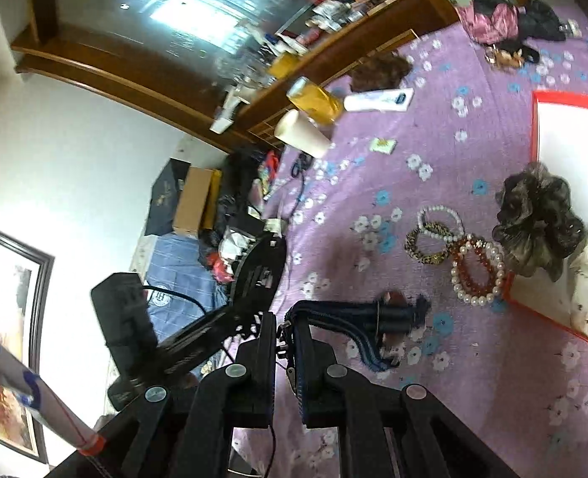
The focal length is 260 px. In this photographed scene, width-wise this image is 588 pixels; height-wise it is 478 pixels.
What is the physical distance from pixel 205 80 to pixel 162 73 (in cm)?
24.9

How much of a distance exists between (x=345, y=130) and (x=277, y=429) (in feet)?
1.88

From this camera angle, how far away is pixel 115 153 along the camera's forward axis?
126.6 centimetres

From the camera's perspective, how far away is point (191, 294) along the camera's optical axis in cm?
136.8

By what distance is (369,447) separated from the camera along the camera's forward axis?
0.04m

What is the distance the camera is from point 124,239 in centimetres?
132.6

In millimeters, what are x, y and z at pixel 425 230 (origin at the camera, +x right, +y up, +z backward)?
(162, 12, -289)

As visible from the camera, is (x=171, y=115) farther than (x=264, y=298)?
Yes

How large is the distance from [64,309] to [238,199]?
1.29 m

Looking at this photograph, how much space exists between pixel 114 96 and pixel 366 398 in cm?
176.5

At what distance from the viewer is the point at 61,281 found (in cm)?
107.3

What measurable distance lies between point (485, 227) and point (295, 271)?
1.061 ft

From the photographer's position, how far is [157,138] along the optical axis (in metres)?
1.41

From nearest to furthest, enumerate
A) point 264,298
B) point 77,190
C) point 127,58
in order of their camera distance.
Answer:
point 264,298 < point 127,58 < point 77,190

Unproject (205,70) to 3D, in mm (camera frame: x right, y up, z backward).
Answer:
(-445, 889, -1085)

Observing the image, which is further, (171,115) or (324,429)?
(171,115)

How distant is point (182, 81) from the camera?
111.3 centimetres

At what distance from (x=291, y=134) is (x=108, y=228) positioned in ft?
4.49

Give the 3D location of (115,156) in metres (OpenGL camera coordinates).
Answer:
(-1.100, 0.537, -1.268)

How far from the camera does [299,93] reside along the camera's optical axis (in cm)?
49.5

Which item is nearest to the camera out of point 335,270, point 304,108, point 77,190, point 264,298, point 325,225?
point 264,298

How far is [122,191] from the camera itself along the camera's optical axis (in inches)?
51.60
